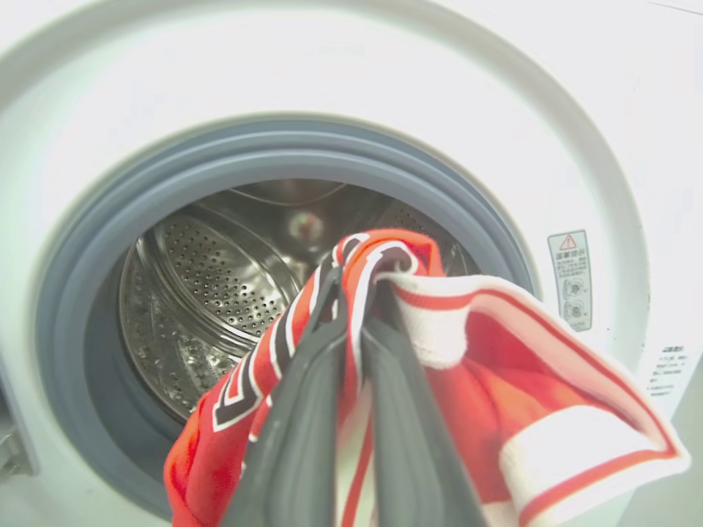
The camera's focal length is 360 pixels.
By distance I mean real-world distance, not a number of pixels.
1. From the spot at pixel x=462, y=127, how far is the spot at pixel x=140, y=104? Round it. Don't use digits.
Seven inches.
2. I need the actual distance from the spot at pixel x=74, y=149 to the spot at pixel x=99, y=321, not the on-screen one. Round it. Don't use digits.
Five inches.
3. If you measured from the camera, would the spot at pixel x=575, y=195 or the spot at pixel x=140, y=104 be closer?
The spot at pixel x=140, y=104.
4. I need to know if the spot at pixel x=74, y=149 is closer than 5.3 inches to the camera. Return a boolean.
False
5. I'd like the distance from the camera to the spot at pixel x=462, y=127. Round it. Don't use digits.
Eight inches.
